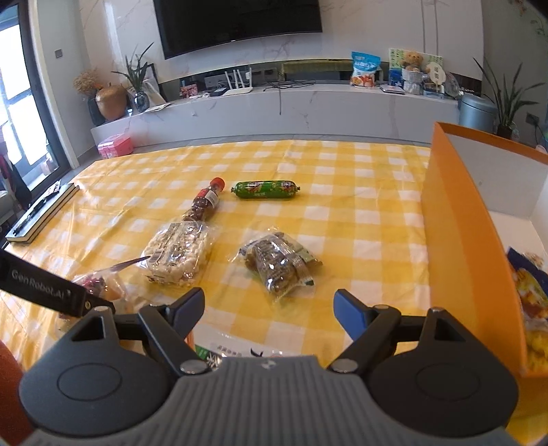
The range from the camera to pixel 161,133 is 1.802 metres.
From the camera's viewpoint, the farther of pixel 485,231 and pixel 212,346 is pixel 212,346.
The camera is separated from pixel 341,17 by 1.165 metres.
